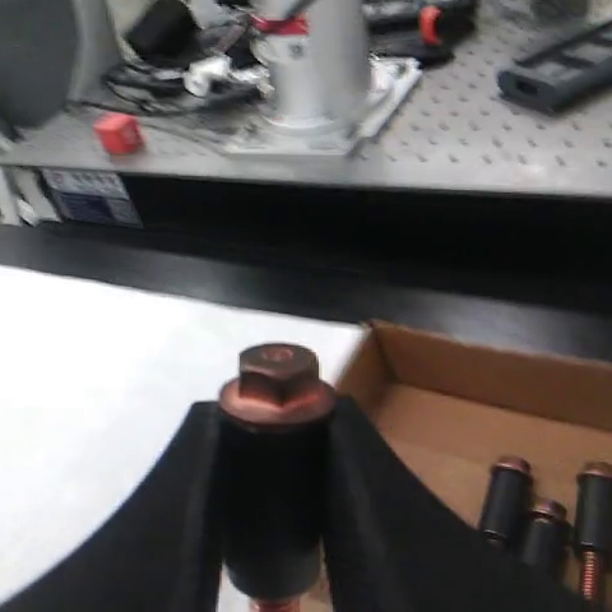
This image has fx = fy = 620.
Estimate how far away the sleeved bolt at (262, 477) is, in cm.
10.3
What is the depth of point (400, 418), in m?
0.374
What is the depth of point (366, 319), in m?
0.449
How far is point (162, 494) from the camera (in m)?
0.090
